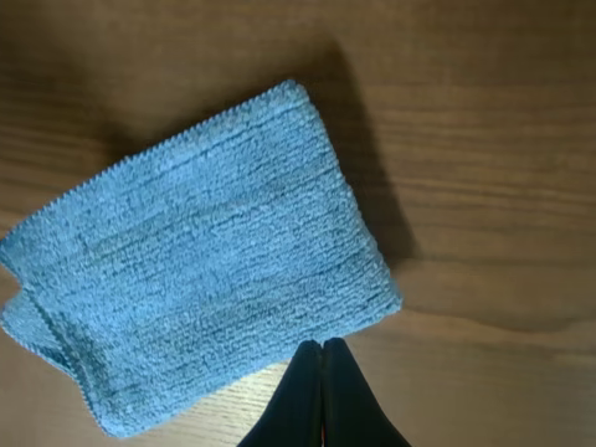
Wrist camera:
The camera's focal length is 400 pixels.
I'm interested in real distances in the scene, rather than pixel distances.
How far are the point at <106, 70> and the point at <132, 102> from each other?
About 2.0cm.

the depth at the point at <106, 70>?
Roughly 20.4cm from the viewpoint.

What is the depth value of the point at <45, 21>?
The depth is 20.2cm.

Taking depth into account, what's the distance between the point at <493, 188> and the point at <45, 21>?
They're about 23.4cm apart.

